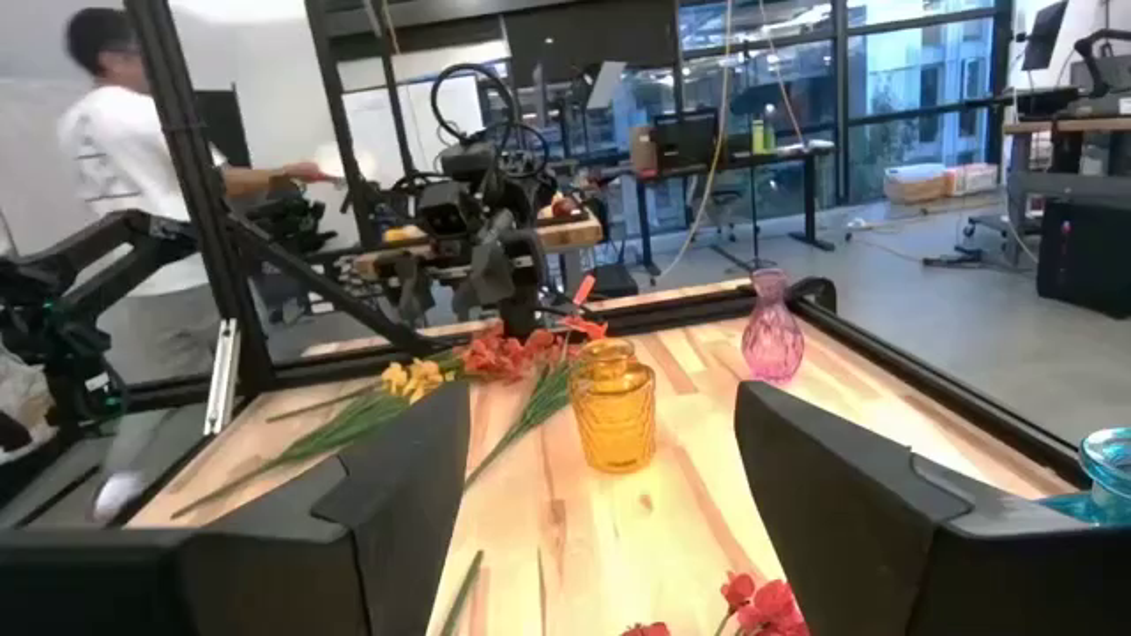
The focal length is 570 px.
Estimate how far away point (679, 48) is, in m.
3.69
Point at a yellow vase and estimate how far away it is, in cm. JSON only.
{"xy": [610, 380], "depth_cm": 44.9}
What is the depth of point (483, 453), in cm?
51.8
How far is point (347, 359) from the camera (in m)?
0.81
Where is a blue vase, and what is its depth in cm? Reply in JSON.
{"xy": [1105, 502], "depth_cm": 21.1}
